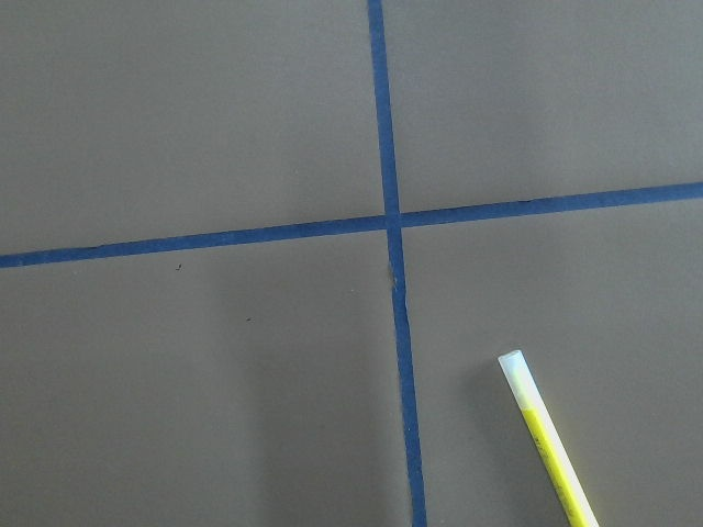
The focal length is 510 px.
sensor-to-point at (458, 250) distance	346 mm
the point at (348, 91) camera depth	359 mm
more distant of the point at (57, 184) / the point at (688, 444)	the point at (57, 184)
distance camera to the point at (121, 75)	383 mm
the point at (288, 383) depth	360 mm
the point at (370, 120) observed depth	356 mm
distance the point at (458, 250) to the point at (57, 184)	305 mm
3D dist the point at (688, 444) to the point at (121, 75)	471 mm
